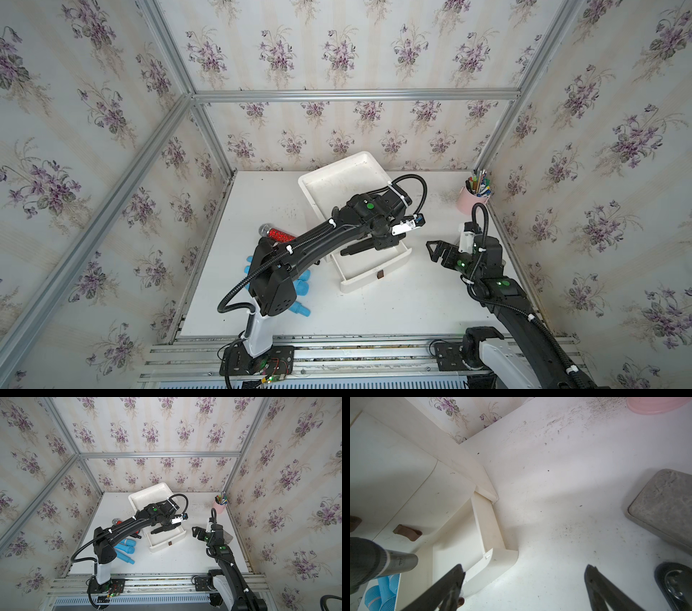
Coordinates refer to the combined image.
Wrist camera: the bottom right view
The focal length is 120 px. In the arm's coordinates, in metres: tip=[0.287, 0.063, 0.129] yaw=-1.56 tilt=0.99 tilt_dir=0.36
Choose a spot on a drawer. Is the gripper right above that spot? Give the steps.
Drawer: at (487, 523)
Spot straight below the gripper: (558, 567)
Gap right in the picture ≈ -0.114 m
Gap up in the picture ≈ 0.070 m
Picture right, in the arm's axes = (cos(yaw), sin(yaw)) = (cos(-1.56), sin(-1.56)) = (0.011, -1.000)
Picture up, in the arm's axes = (-sin(yaw), cos(yaw)) = (1.000, 0.011)
Move = gap right × picture right + gap up × picture up = -0.114 × (0.011, -1.000) + 0.070 × (1.000, 0.011) = (0.069, 0.115) m
Target = tip + move = (0.287, 0.063) + (0.069, 0.115) = (0.356, 0.178) m
Distance to move = √(0.069² + 0.115²) = 0.134 m
Lined up (within 0.02 m)? 0.134 ≥ 0.02, so no
